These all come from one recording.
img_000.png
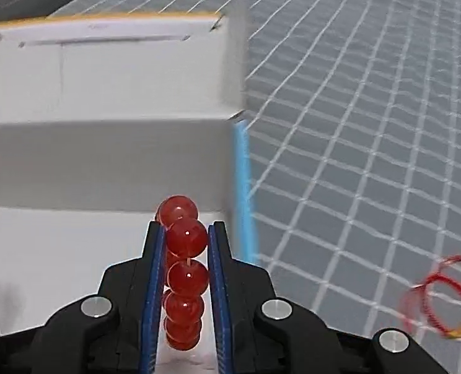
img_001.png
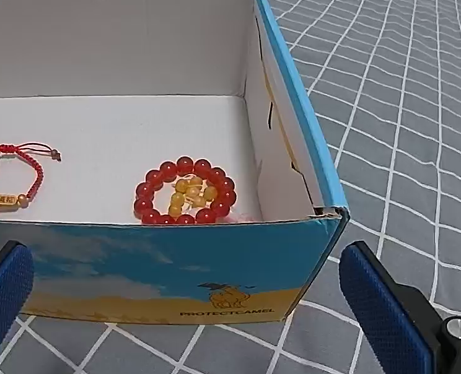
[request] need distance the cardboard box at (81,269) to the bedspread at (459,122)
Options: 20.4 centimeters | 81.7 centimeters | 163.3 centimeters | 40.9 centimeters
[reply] 40.9 centimeters
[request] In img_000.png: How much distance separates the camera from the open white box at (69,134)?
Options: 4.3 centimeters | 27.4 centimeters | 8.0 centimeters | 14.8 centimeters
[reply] 27.4 centimeters
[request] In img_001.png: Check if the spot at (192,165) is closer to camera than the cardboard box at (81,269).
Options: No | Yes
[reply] No
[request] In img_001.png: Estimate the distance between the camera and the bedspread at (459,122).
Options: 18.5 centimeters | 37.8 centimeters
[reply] 37.8 centimeters
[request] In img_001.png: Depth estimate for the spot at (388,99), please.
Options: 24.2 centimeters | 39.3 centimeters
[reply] 39.3 centimeters
